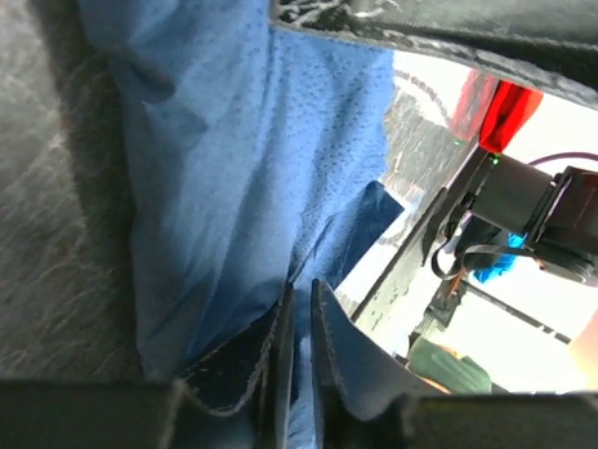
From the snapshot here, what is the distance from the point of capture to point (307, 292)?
14.5 cm

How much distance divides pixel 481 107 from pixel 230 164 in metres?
0.310

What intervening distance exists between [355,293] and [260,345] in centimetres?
18.3

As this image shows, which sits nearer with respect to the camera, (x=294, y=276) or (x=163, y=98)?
(x=163, y=98)

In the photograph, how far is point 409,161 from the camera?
233 mm

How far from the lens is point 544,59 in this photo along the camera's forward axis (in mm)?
77

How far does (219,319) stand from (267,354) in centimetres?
1.2

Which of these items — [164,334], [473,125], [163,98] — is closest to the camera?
[163,98]

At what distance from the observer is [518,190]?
1.423ft

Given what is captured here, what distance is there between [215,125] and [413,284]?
442mm

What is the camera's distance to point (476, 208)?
45.8cm

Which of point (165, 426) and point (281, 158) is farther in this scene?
point (281, 158)

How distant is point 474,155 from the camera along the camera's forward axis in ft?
1.416

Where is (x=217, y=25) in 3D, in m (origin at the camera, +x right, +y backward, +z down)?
(-0.010, -0.061, -0.024)

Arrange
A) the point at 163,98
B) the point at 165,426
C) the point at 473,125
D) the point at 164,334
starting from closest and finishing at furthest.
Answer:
the point at 165,426 < the point at 163,98 < the point at 164,334 < the point at 473,125

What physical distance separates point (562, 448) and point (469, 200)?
1.444 feet

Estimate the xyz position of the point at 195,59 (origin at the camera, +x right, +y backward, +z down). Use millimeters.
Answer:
(-13, -61, -20)

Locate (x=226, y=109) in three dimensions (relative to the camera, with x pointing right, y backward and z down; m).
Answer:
(-0.010, -0.071, -0.016)

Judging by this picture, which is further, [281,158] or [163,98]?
[281,158]

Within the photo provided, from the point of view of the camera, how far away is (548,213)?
427 mm

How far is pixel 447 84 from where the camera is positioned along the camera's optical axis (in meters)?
0.225

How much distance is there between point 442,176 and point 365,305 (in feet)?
0.340

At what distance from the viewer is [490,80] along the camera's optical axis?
322 millimetres
